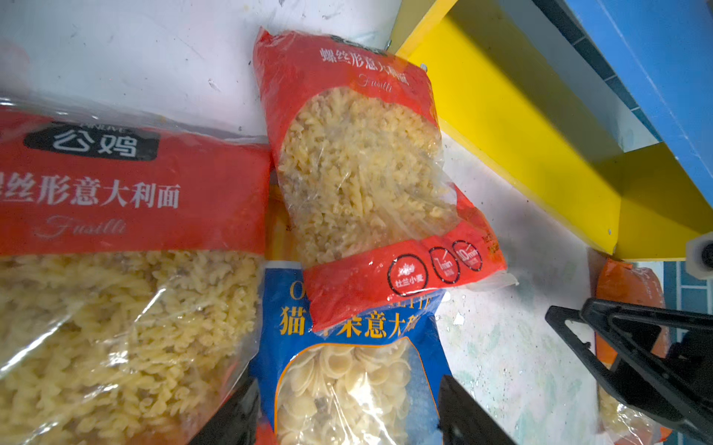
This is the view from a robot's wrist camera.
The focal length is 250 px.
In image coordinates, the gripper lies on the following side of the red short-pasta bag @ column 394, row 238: left.
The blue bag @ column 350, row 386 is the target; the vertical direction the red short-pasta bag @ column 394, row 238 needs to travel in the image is down.
